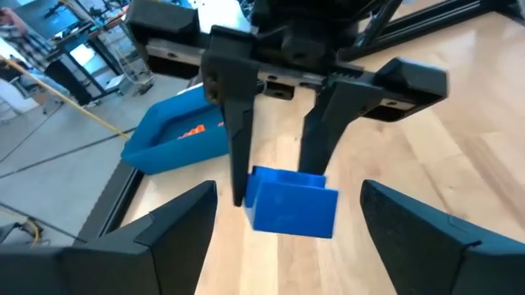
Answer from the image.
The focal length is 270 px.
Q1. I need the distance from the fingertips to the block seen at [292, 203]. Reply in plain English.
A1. That's about 0.2 in.

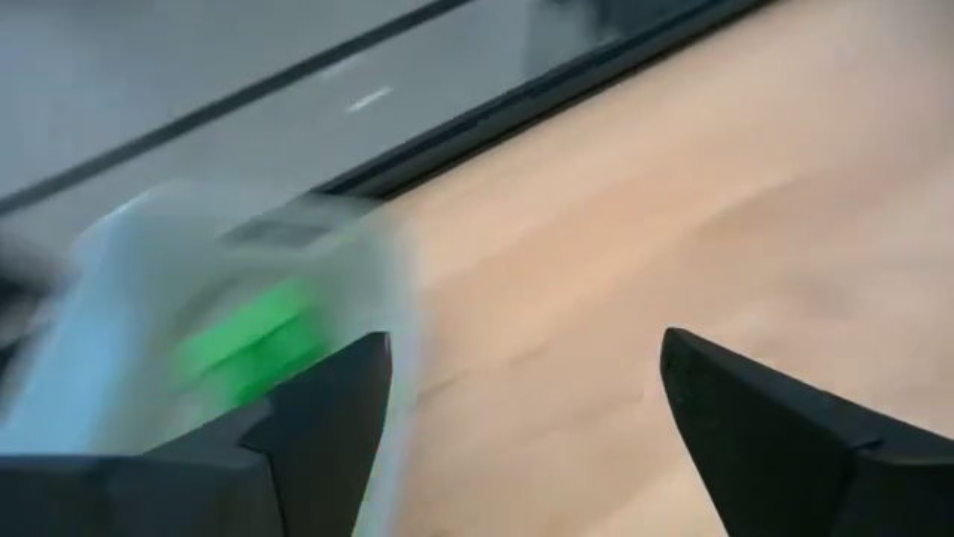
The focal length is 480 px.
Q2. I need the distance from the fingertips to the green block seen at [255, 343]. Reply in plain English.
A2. That's about 6.4 in.

